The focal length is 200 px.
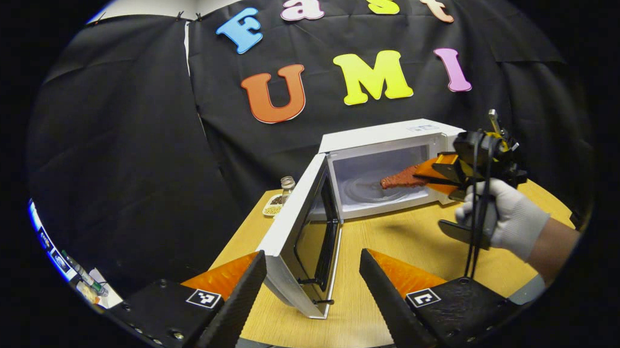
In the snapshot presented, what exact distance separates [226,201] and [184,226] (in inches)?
10.90

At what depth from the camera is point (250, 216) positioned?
0.69m

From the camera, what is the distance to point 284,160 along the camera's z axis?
2.981 feet

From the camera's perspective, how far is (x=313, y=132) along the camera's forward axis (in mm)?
868

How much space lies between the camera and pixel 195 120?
2.529 ft

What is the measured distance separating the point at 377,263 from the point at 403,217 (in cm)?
43.5

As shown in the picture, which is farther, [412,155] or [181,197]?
[181,197]

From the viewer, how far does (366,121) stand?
2.743ft

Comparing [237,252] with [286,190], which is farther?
[237,252]

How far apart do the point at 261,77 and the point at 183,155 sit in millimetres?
548

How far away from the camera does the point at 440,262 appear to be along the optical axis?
29.5 centimetres

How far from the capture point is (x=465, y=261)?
0.27m

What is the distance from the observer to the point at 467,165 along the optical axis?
20.4 centimetres

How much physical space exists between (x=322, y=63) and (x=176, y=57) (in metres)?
0.75

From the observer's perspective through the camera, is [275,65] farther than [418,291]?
Yes

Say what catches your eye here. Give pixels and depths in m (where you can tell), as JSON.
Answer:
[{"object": "microwave oven", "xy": [391, 134]}, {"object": "wooden table", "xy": [409, 239], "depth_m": 0.399}]

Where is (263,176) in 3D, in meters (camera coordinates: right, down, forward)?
(-0.232, 0.015, 0.950)

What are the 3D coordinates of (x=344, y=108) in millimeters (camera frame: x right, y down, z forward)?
(158, -342, 826)
